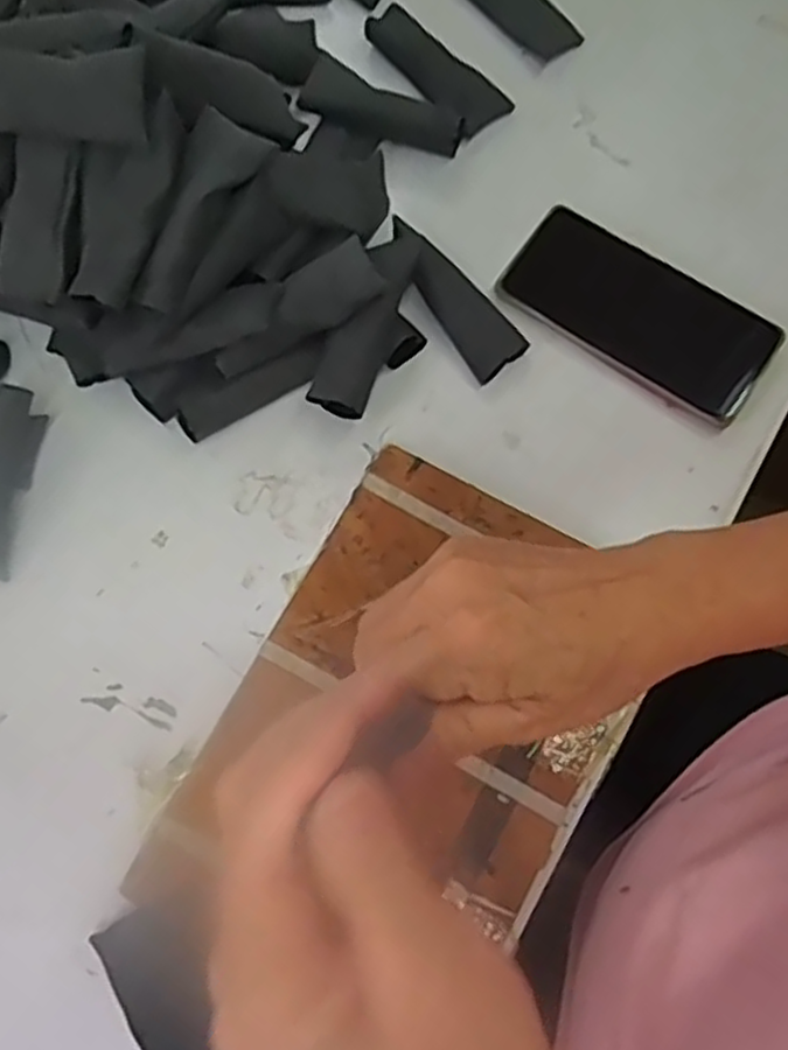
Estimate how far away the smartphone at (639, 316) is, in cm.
50.3
